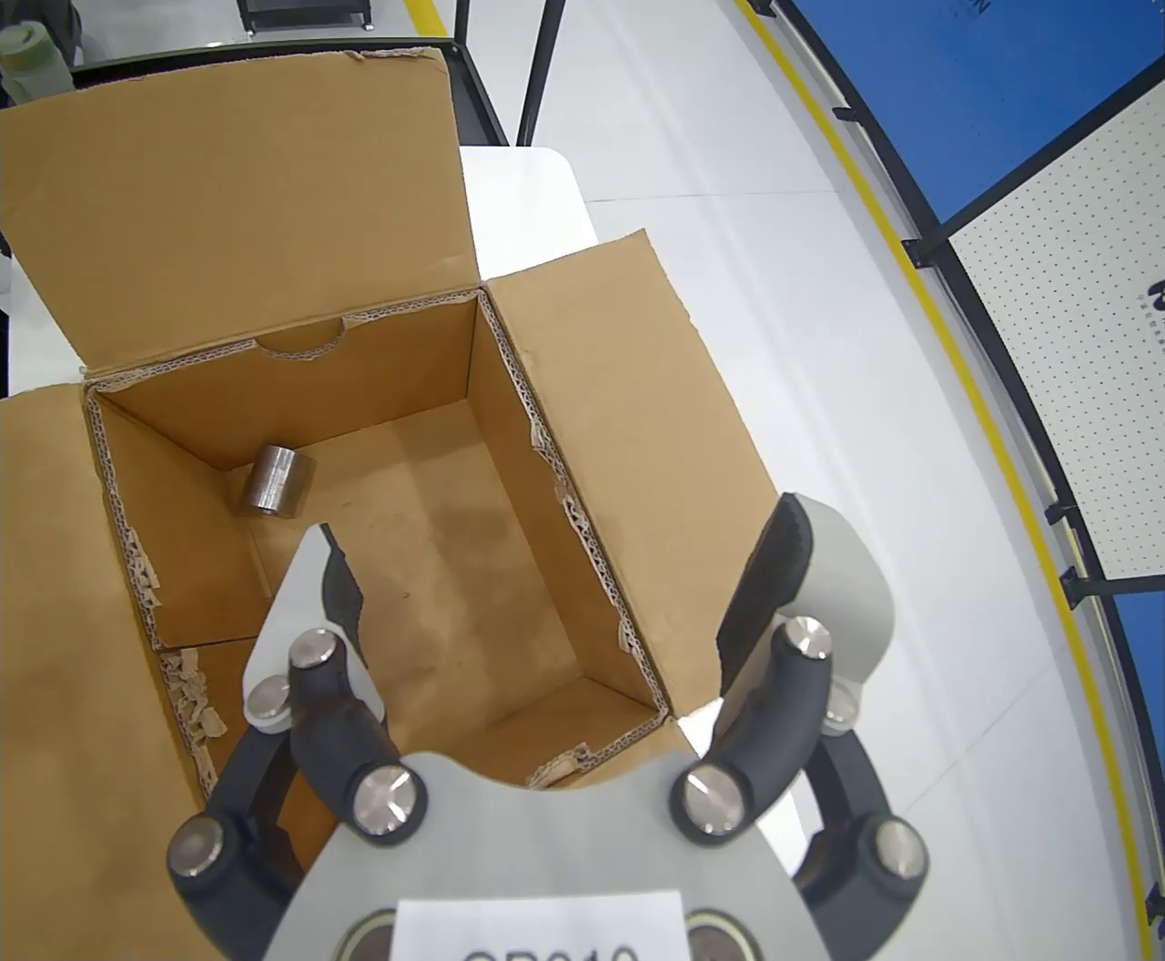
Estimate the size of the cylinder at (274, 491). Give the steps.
Physical size ≈ 5.5 cm
Edge pixels: (265, 515), (290, 449)
Size in the image = √((290 - 265)² + (515 - 449)²) = 71 px
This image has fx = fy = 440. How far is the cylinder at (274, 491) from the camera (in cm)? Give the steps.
Depth = focal length × physical size / size in the image = 440 × 5.5 / 71 = 34.1 cm
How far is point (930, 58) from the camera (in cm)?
148.7
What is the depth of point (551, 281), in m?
0.298
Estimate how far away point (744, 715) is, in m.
0.066
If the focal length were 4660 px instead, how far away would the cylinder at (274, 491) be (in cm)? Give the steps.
Depth = focal length × physical size / size in the image = 4660 × 5.5 / 71 = 361.0 cm
